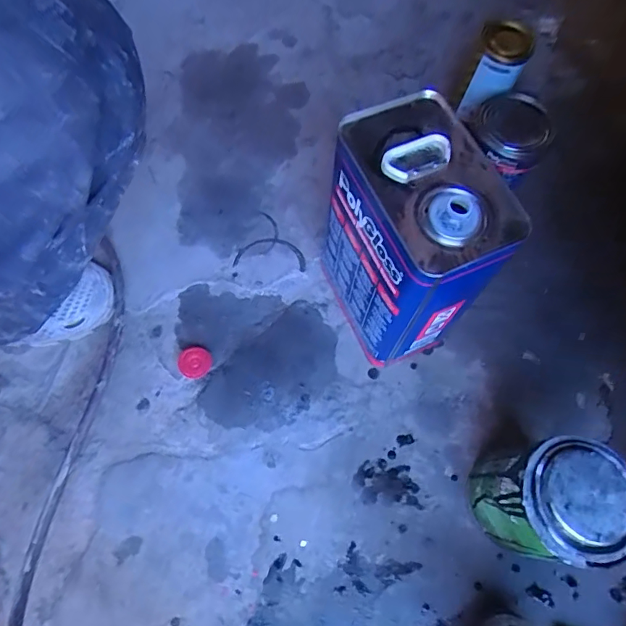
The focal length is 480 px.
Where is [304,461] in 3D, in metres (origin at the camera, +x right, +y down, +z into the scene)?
(-0.009, 0.166, 0.533)

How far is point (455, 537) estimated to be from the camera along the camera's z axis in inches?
20.29

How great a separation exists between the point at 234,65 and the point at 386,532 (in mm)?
718

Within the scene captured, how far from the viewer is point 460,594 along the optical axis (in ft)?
1.624

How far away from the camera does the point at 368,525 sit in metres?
0.515

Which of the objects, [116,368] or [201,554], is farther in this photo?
[116,368]

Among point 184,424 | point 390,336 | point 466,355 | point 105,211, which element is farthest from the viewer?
point 466,355

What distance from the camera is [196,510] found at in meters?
0.506

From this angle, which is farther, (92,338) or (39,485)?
(92,338)

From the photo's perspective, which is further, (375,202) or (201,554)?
(201,554)

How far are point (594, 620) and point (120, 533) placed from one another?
1.643ft

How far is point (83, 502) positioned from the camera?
505 millimetres

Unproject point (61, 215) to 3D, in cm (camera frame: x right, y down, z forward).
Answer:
(-13.5, -5.2, 25.6)

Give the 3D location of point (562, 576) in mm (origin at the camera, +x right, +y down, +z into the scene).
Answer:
(267, 283, 510)

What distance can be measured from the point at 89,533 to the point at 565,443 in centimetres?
47.6

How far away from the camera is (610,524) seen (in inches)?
15.50

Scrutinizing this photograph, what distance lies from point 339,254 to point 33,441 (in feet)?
1.303

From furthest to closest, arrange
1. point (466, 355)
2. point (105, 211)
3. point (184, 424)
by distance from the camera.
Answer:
point (466, 355) → point (184, 424) → point (105, 211)

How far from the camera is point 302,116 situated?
2.318 ft

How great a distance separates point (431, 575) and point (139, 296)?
466mm

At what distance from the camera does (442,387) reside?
0.575 meters

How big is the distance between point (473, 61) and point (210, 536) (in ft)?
2.110

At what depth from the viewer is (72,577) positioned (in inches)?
18.94
